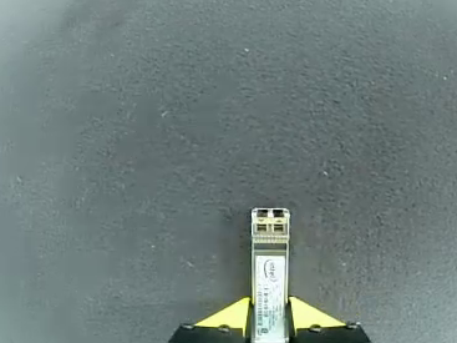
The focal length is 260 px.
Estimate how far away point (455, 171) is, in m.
0.103
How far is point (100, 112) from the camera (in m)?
0.103
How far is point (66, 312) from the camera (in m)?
0.101
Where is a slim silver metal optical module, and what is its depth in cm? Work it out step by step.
Location: (269, 221)
Endpoints: (252, 275), (287, 275)
Size in the image = 287 - 252 = 35 px
True size ≈ 1.4 cm
Depth = focal length × true size / size in the image = 260 × 1.4 / 35 = 10.4 cm
